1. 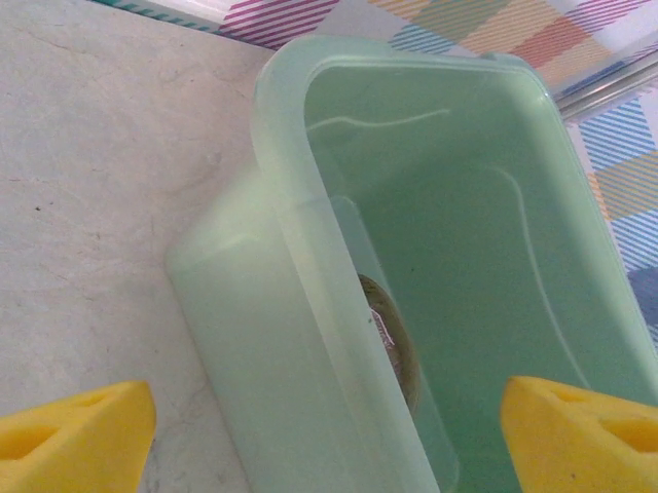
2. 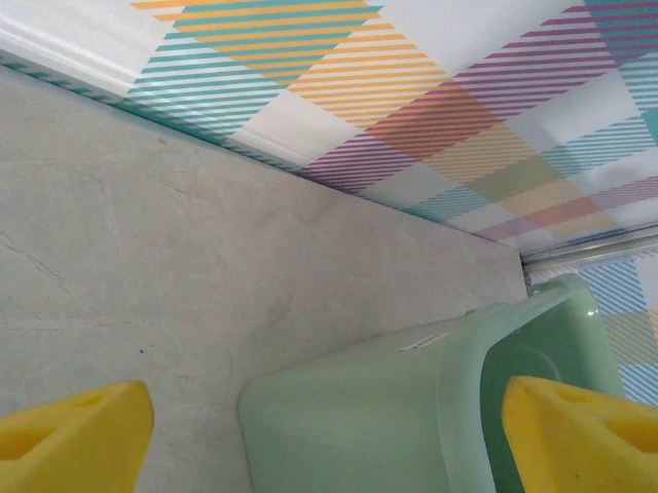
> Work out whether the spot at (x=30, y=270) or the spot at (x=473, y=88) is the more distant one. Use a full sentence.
Between the spot at (x=30, y=270) and the spot at (x=473, y=88), the more distant from the lens is the spot at (x=473, y=88).
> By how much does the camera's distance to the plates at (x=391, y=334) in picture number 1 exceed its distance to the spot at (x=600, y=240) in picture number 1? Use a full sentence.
The distance from the camera to the plates at (x=391, y=334) in picture number 1 exceeds that to the spot at (x=600, y=240) in picture number 1 by 66 mm.
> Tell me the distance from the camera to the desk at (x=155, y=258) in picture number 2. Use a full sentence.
The depth of the desk at (x=155, y=258) in picture number 2 is 279 mm.
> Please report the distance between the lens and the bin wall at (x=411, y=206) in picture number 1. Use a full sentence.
Relative to the camera, the bin wall at (x=411, y=206) in picture number 1 sits at a depth of 363 mm.
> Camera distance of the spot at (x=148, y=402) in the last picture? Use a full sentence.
The z-distance from the camera to the spot at (x=148, y=402) in the last picture is 91 mm.
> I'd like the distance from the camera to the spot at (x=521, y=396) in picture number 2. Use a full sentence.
The scene depth at the spot at (x=521, y=396) in picture number 2 is 86 mm.
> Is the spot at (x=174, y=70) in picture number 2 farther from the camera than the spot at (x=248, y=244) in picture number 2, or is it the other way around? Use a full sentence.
Of the spot at (x=174, y=70) in picture number 2 and the spot at (x=248, y=244) in picture number 2, the more remote from the camera is the spot at (x=248, y=244) in picture number 2.
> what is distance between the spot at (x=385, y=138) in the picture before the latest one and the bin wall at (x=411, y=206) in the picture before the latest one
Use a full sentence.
The bin wall at (x=411, y=206) in the picture before the latest one lies at a distance from the spot at (x=385, y=138) in the picture before the latest one of about 104 mm.
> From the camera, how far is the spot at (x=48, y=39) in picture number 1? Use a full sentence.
The distance from the camera to the spot at (x=48, y=39) in picture number 1 is 271 mm.
